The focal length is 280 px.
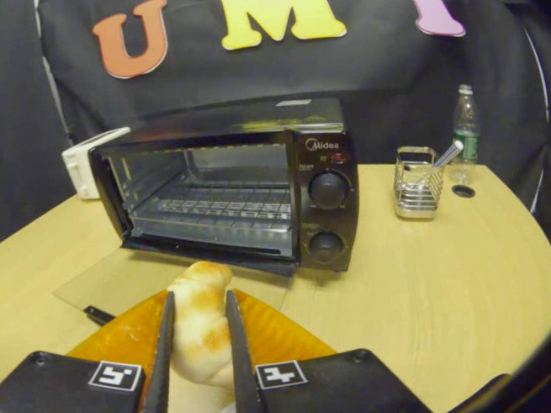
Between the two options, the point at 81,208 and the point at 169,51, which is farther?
the point at 169,51

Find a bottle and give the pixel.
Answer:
(464, 124)

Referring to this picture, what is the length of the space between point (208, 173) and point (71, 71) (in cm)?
78.0

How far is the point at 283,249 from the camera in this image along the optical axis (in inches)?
12.67

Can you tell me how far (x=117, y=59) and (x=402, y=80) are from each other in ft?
2.924

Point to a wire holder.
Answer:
(417,182)

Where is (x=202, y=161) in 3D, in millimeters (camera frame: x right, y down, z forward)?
(-133, -95, 479)

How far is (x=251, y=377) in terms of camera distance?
0.235 feet

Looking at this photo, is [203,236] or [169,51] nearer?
[203,236]

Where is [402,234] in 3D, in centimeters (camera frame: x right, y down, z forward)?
(20.2, 5.0, 38.9)

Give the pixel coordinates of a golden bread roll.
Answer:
(199, 321)

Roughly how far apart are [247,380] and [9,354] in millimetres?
338

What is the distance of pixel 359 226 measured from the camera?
1.376 feet

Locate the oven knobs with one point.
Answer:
[327, 189]

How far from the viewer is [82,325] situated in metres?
0.232

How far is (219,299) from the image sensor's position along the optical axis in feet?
0.456

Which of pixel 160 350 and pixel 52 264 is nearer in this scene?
pixel 160 350

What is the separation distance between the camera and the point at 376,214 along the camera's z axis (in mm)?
444

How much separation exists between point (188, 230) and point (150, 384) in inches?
12.53

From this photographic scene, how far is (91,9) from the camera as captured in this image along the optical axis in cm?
54.1

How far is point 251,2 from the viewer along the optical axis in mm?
546
